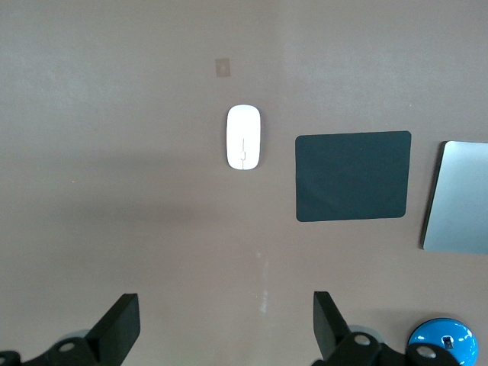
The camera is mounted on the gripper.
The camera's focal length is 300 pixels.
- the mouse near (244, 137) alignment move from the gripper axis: right by 0.6 centimetres; up by 11.5 centimetres
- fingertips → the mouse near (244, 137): 37.8 centimetres
